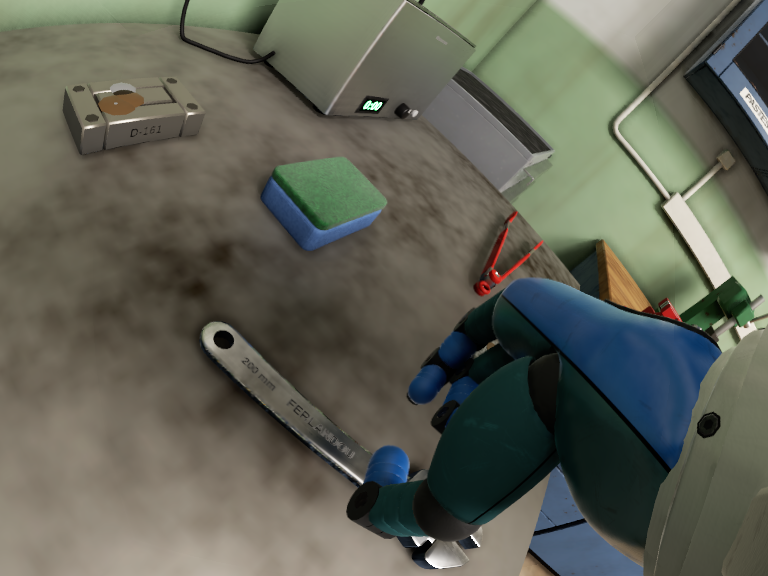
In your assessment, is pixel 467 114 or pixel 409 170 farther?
pixel 467 114

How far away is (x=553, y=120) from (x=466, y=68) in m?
0.394

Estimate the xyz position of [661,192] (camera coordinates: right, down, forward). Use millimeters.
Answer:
(1046, -360, 1094)

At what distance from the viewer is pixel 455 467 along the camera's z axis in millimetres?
83

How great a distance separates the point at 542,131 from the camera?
127.1cm

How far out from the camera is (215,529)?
13.1 centimetres

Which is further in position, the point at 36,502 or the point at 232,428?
the point at 232,428

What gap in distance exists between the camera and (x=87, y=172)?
0.618 ft

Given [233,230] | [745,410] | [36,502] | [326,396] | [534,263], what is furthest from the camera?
[534,263]

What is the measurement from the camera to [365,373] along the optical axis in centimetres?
23.9

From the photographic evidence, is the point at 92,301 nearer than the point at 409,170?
Yes

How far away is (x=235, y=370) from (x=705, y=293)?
1.685m

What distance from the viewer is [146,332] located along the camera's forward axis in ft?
0.545

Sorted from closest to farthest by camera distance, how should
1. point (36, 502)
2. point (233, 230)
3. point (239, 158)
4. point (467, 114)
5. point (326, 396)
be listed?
point (36, 502), point (326, 396), point (233, 230), point (239, 158), point (467, 114)

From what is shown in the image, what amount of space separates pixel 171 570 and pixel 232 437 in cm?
7.5

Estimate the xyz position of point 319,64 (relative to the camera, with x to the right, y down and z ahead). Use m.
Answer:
(-0.078, -0.271, 0.389)

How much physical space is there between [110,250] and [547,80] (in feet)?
4.905

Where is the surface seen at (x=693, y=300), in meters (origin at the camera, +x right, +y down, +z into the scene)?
(1.279, 0.052, 1.159)

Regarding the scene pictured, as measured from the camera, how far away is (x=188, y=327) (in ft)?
0.602

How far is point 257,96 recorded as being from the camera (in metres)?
0.373

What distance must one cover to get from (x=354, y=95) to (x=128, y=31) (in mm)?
314

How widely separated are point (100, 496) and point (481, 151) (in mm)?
827

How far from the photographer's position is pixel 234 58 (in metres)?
0.393
